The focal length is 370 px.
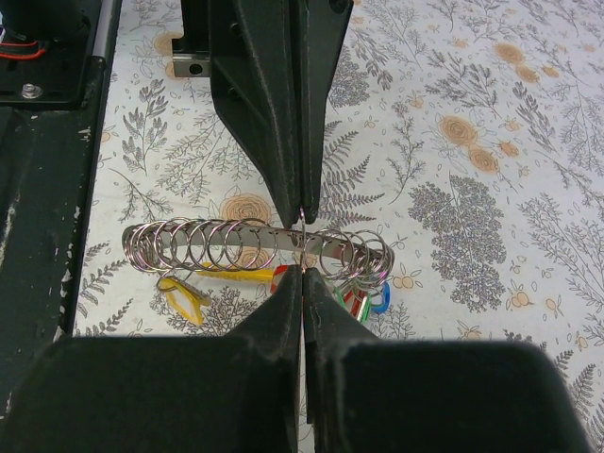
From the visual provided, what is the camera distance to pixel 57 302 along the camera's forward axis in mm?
233

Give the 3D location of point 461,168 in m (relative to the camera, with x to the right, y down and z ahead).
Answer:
(0.148, -0.059, 0.347)

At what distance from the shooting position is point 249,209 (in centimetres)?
28.9

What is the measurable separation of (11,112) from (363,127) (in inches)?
11.78

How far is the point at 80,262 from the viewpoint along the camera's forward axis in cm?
24.9

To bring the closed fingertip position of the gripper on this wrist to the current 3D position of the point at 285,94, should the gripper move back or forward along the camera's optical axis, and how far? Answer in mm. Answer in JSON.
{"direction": "back", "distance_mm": 21}

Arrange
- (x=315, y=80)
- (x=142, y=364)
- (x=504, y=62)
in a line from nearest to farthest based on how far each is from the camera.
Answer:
(x=142, y=364) → (x=315, y=80) → (x=504, y=62)

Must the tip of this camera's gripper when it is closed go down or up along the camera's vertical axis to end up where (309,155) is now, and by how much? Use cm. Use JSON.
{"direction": "up", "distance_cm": 4.6}

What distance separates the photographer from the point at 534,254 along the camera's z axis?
1.022ft

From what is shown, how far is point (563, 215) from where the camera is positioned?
339 mm

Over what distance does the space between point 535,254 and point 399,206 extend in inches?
4.84

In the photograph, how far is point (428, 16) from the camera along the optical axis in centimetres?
47.3

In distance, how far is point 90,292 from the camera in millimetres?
240

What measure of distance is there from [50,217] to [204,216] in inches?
4.20

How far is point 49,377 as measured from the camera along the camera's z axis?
0.105ft

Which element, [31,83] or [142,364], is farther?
[31,83]

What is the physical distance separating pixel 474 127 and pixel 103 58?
14.58 inches

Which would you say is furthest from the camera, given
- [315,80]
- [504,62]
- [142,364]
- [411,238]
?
[504,62]

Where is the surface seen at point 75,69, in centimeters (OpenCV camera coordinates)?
(-20.1, -14.1, 31.9)

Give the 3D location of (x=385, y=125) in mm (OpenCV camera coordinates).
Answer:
(78, -102, 360)

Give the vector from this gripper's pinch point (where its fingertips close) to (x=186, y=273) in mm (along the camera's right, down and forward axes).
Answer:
(-82, 11, 106)

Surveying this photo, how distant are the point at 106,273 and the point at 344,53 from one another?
32.8 centimetres

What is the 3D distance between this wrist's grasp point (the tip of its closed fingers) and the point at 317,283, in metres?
0.03

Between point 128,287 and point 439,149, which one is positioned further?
point 439,149

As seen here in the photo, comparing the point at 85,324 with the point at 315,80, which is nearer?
the point at 315,80

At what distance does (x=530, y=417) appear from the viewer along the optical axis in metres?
0.03

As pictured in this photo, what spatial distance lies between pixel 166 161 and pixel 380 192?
18.0cm
